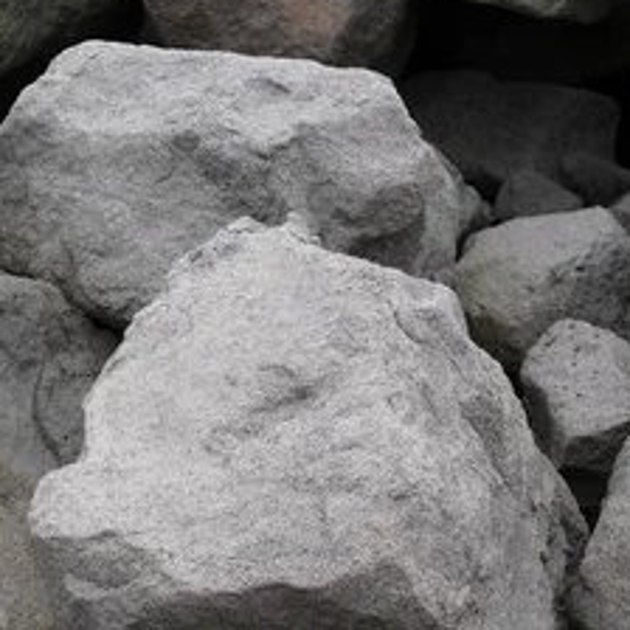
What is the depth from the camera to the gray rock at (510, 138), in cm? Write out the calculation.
Opposite edges: (399, 90), (619, 126)
Physical size across the view ≈ 39.1 cm
Apparent size = sqrt((619 - 399)^2 + (126 - 90)^2) = 223 px
Focal length ≈ 2000 px
Depth = focal length * physical size / apparent size = 2000 * 39.1 / 223 = 350.7 cm
